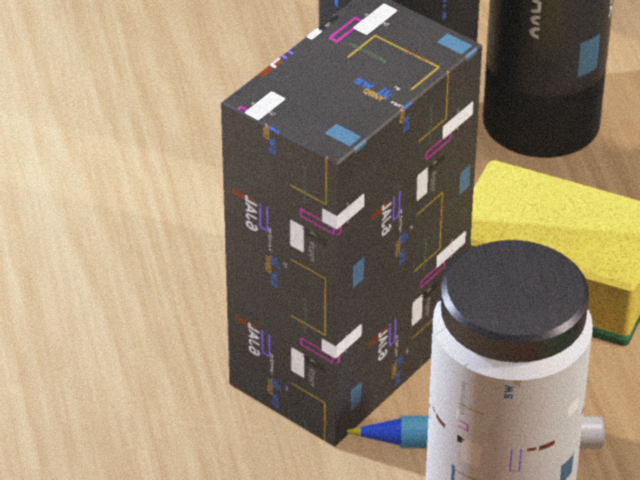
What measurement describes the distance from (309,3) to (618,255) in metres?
0.279

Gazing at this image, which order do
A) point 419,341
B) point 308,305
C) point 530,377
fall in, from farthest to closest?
point 419,341, point 308,305, point 530,377

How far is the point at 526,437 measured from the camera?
101.1 centimetres

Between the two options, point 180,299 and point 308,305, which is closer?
point 308,305

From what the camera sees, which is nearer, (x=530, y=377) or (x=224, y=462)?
(x=530, y=377)

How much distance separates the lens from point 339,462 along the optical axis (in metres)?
1.129

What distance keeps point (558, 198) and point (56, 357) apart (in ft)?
0.805

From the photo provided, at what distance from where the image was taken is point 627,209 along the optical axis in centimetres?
119.3

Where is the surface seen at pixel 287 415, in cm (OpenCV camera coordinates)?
(-1.5, 7.9, 114.5)

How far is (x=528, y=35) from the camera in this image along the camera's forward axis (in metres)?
1.228

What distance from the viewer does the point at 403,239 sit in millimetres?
1098

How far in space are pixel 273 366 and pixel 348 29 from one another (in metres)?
0.156

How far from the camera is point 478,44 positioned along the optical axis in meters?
1.075

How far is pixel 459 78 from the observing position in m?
1.073

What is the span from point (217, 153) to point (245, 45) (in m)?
0.087

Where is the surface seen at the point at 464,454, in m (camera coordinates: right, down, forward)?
(0.058, 0.086, 1.025)

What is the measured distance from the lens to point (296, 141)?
1.030 metres
